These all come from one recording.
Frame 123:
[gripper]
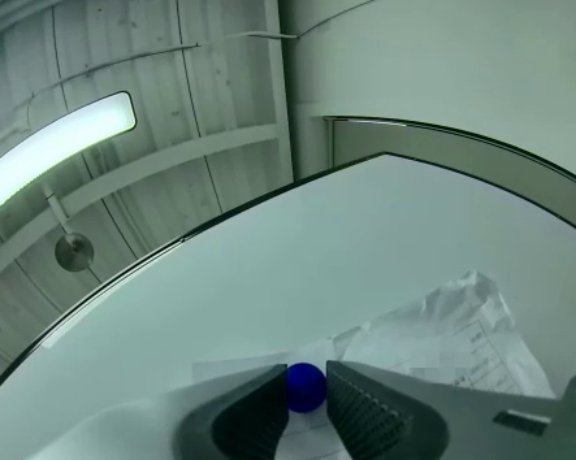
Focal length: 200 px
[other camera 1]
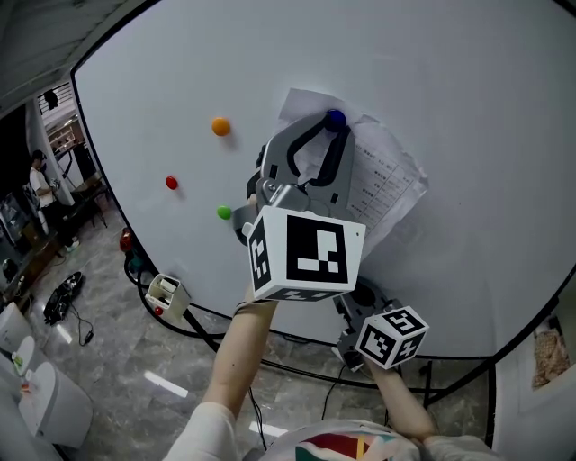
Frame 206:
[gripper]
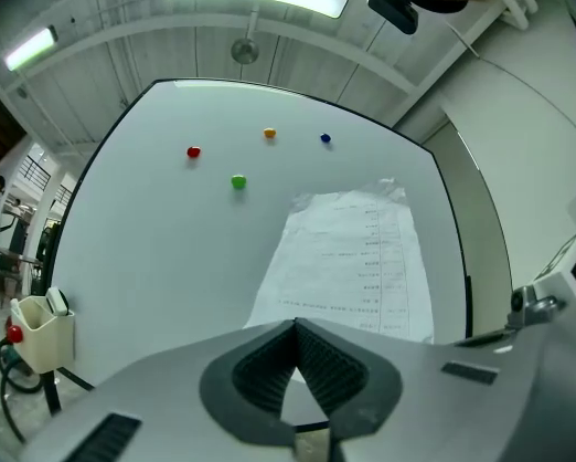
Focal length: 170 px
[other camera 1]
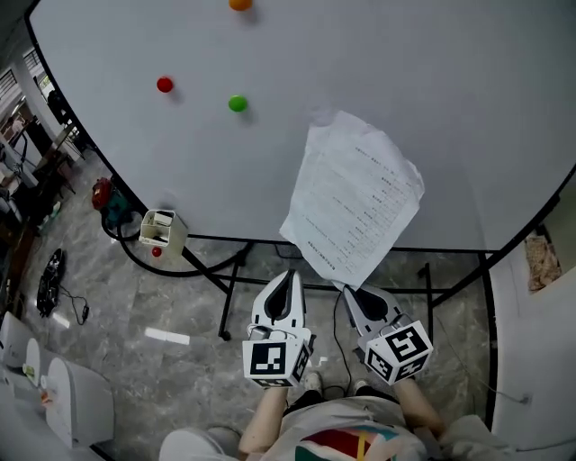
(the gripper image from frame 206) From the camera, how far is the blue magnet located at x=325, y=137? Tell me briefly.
Its depth is about 40.1 cm.

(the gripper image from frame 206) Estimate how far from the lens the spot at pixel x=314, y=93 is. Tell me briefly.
That's 118.5 cm.

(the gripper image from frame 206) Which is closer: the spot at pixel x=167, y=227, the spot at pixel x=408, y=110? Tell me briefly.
The spot at pixel x=167, y=227 is nearer.

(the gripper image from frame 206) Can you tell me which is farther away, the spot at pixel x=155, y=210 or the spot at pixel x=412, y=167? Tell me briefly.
The spot at pixel x=412, y=167 is further.

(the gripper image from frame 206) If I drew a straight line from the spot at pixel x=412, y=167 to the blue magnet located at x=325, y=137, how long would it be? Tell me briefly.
Roughly 34.7 cm in a straight line.

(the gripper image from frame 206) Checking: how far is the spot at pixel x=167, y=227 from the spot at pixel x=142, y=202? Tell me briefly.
Approximately 8.0 cm.

